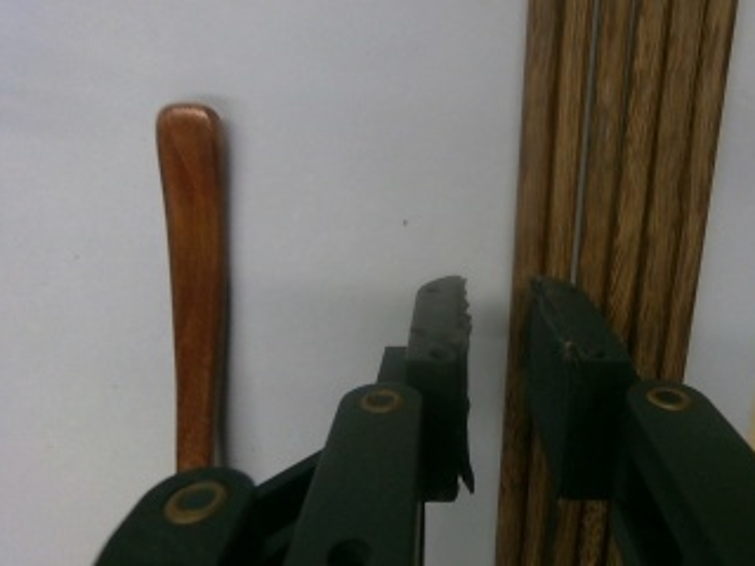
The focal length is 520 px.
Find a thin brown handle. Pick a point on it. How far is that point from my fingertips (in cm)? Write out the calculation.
Where the fingertips would meet: at (491, 314), depth ~ 11.2 cm
Thin brown handle: at (187, 126), depth ~ 12.0 cm
Forward = object depth - fingertip depth = 12.0 - 11.2 = 0.8 cm
Right of the fingertips ~ -7.0 cm
Down from the fingertips ~ -4.4 cm
Total distance = sqrt(forward**2 + right**2 + down**2) = sqrt(0.8**2 + (-7.0)**2 + (-4.4)**2) = 8.3 cm
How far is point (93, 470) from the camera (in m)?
0.136
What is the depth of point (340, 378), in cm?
12.9
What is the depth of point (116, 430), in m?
0.135
